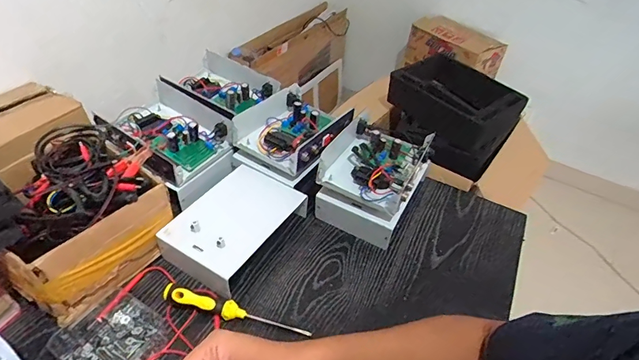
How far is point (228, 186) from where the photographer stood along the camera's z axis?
70.3cm

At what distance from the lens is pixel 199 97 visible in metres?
0.774

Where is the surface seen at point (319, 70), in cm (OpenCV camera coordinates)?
(0.2, -57.0, 207.5)

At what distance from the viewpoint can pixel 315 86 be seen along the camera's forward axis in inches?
82.42

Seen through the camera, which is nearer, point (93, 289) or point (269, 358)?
point (269, 358)

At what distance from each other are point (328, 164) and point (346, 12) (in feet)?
5.446

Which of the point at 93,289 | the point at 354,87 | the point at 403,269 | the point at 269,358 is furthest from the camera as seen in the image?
the point at 354,87

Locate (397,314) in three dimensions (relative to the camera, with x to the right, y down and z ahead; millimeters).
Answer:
(118, 205, 607)

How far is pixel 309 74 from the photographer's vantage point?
2.023m

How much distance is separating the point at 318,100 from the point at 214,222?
1644mm

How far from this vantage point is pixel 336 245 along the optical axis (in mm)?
683

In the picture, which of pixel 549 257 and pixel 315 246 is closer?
pixel 315 246

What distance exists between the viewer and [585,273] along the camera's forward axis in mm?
1802

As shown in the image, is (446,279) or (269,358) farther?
(446,279)

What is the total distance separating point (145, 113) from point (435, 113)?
62.3 cm

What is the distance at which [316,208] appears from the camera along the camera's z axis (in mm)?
716

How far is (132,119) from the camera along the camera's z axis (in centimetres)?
76.2

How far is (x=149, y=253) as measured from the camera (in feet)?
2.043

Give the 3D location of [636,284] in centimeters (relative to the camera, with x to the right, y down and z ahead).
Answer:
(140.0, 45.9, 175.4)

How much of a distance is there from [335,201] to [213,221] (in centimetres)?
20.4

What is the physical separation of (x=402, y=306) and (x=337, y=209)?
7.37 inches

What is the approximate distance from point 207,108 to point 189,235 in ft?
0.877

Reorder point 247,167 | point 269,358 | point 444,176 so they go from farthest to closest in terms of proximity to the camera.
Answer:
point 444,176, point 247,167, point 269,358
